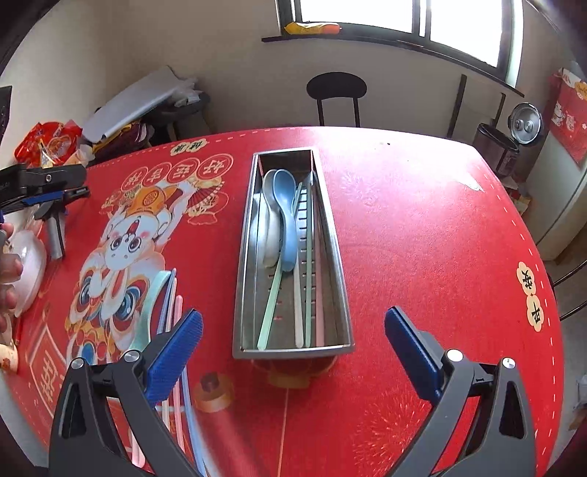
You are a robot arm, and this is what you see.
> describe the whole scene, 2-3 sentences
A metal tray holding several pastel-coloured utensils sits on a red table with a cartoon and Chinese characters printed on it. More utensils lie on the table to the left of the tray, and black gripper fingers show at the bottom of the frame. Black chairs, a window and a plain wall are in the background.
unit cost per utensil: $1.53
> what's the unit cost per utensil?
The unit cost is $1.53 per utensil.
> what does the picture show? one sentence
A gripper's view of a red patterned table with a metal tray of utensils on it and more utensils lying beside it.
> Width of the metal tray seen at (x=339, y=279) please. Report lengths in centimetres.
roughly 9.7 centimeters
